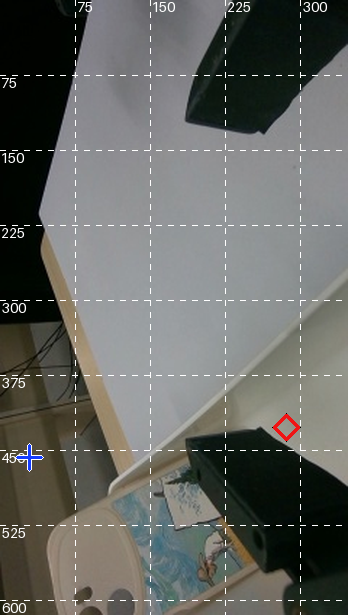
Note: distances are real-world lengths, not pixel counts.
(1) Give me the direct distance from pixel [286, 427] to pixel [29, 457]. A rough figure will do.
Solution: Close to 61 inches.
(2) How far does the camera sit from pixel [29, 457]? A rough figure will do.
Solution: Looks like 57 inches.
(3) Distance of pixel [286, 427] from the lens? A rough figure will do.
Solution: Maybe 9 inches.
